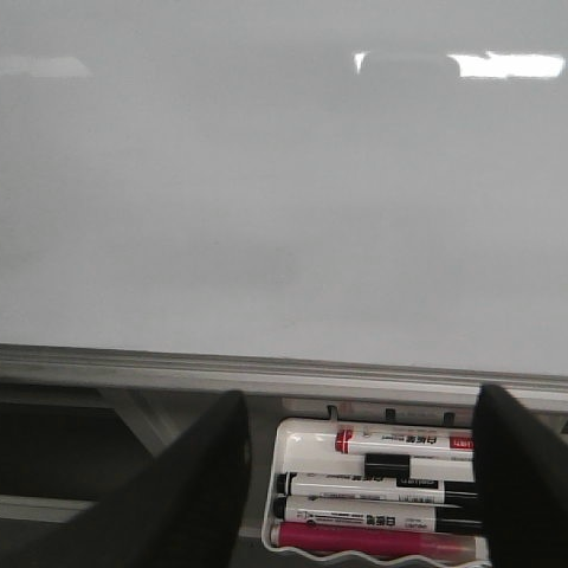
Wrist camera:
From the jaws, how far left or right is the marker at (294, 509)?
Options: left 0.045 m | right 0.045 m
Answer: left 0.045 m
What's the spacing between the jaw tips and the whiteboard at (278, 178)?
Options: 0.156 m | 0.101 m
Answer: 0.156 m
Please estimate how far the marker at (294, 509) lies ahead of the gripper tips along its pointing axis.
Options: 0.065 m | 0.367 m | 0.207 m | 0.116 m
Answer: 0.207 m
